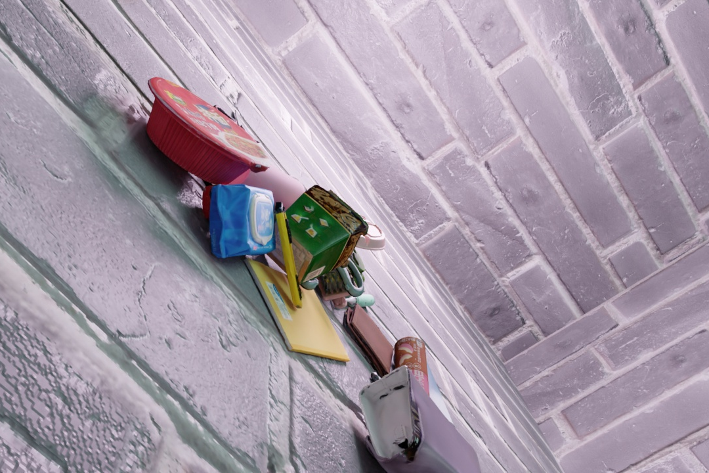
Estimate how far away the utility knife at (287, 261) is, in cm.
83.9
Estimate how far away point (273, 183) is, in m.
0.993
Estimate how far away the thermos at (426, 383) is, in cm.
110.8
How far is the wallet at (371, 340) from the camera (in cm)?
108.0
